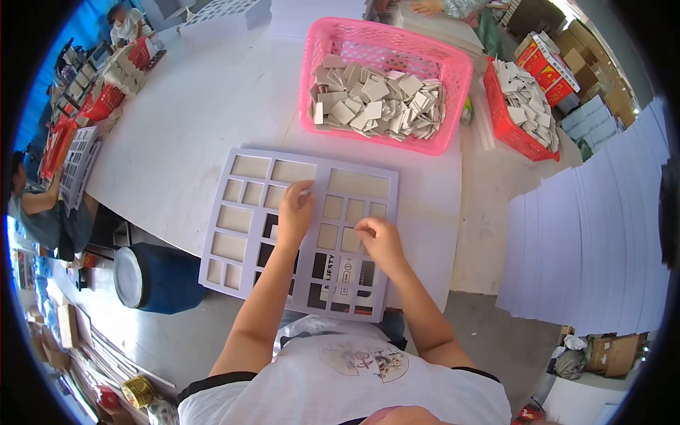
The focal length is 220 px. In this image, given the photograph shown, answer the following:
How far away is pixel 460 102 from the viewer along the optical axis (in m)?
0.431

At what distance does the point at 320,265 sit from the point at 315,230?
7.6cm

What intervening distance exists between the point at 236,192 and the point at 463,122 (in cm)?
72.0

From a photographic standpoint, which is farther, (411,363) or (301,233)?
(301,233)

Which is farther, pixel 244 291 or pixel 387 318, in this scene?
pixel 387 318

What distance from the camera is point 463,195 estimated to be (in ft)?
1.905

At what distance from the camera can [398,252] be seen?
38.9 centimetres

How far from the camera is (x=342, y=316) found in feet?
1.417

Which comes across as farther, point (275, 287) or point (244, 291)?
point (244, 291)

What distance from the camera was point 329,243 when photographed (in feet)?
1.517

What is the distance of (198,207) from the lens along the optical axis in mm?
488

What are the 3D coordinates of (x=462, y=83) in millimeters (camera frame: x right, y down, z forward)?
(294, -324, 408)

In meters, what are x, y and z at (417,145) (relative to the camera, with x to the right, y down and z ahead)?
(0.193, -0.180, 0.528)

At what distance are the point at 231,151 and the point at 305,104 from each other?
0.223 m

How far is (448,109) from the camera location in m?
0.477

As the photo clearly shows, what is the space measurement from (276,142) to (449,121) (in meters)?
0.461

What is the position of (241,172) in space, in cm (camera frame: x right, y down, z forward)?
(-24.9, -10.1, 48.5)

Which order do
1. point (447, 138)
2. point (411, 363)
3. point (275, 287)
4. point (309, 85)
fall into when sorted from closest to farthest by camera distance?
point (411, 363) < point (275, 287) < point (309, 85) < point (447, 138)

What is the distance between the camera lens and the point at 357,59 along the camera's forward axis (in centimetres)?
47.0

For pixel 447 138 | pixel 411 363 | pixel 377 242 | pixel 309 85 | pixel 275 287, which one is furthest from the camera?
pixel 447 138

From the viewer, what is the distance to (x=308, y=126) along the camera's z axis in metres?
0.498

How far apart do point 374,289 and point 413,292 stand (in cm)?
10.8

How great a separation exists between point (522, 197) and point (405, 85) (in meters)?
0.473
